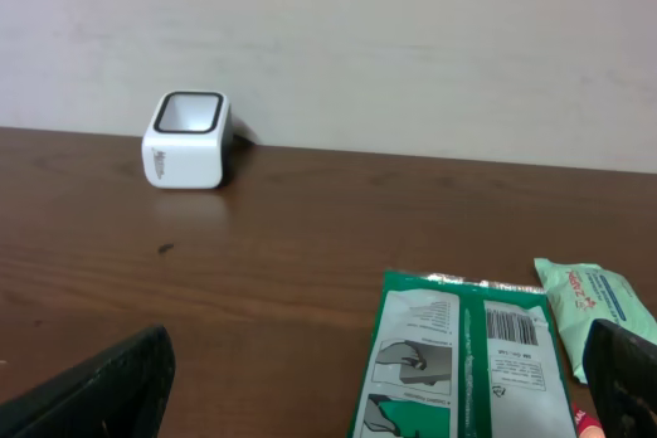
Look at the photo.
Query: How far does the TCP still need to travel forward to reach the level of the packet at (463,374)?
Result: 12.9 cm.
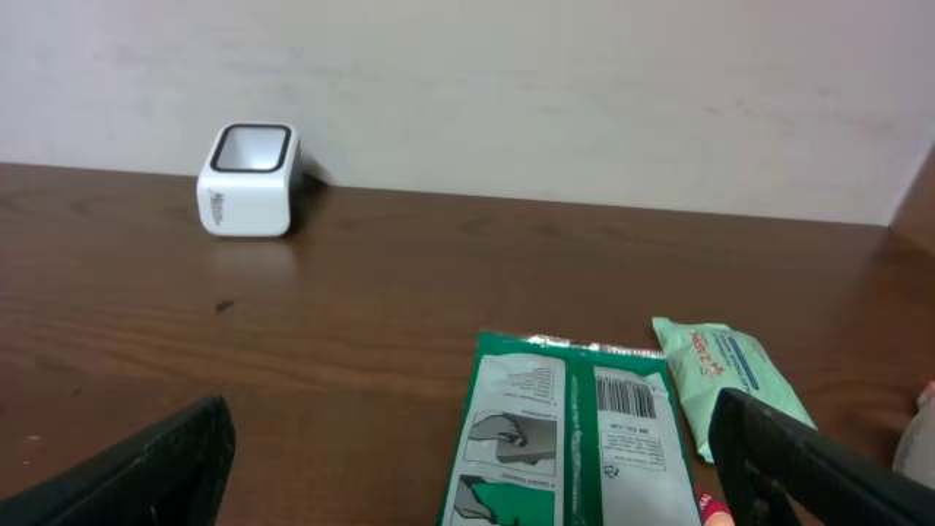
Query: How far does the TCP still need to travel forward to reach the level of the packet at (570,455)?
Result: 12.7 cm.
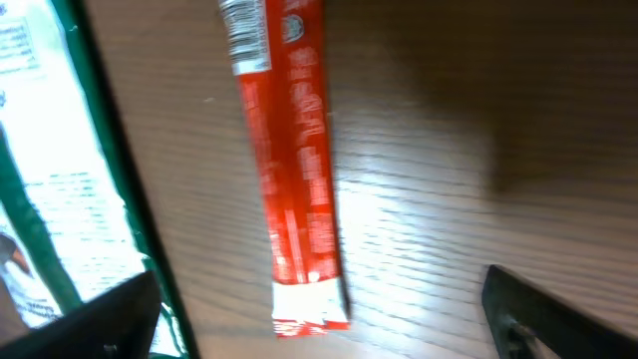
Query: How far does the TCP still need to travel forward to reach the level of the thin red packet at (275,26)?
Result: 5.1 cm.
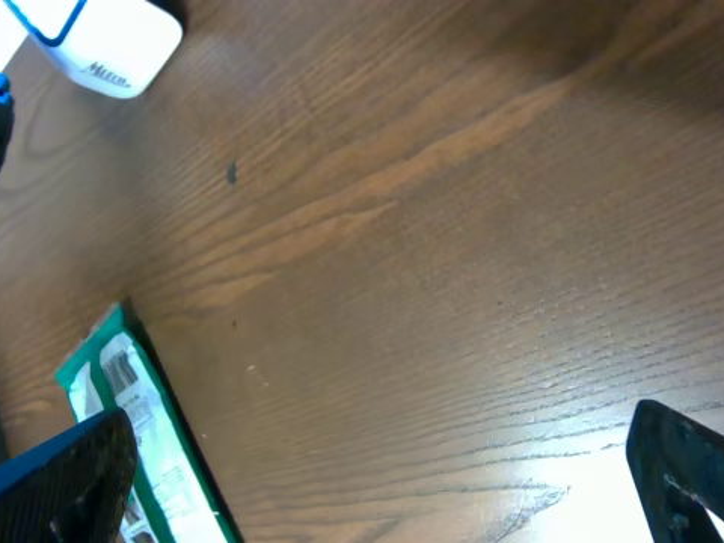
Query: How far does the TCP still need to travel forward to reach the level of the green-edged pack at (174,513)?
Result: 20.7 cm.
